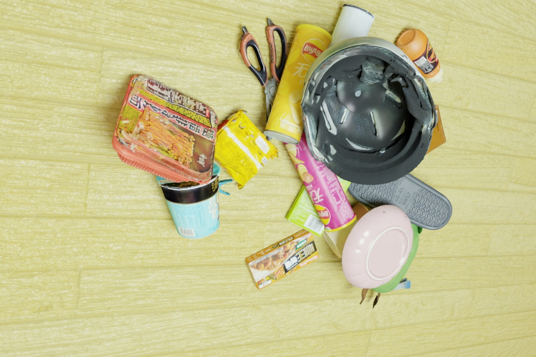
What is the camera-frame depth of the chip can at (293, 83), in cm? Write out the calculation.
Opposite edges: (316, 25), (280, 141)
Actual size across the line of sight ≈ 22.5 cm
Size in the image = √((316 − 280)² + (141 − 25)²) = 121 px
Focal length ≈ 460 px
Depth = focal length × actual size ÷ size in the image = 460 × 22.5 ÷ 121 = 85.5 cm
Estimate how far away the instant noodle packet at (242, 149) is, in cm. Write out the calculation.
Opposite edges: (218, 125), (257, 172)
Actual size across the line of sight ≈ 11.7 cm
Size in the image = √((257 − 218)² + (172 − 125)²) = 61 px
Depth = focal length × actual size ÷ size in the image = 460 × 11.7 ÷ 61 = 88.2 cm
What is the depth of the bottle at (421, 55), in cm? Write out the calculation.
Opposite edges: (401, 32), (442, 79)
Actual size across the line of sight ≈ 13.6 cm
Size in the image = √((442 − 401)² + (79 − 32)²) = 62 px
Depth = focal length × actual size ÷ size in the image = 460 × 13.6 ÷ 62 = 100.9 cm
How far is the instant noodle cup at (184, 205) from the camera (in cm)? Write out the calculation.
Opposite edges: (214, 163), (213, 232)
Actual size across the line of sight ≈ 12.7 cm
Size in the image = √((214 − 213)² + (232 − 163)²) = 69 px
Depth = focal length × actual size ÷ size in the image = 460 × 12.7 ÷ 69 = 84.7 cm
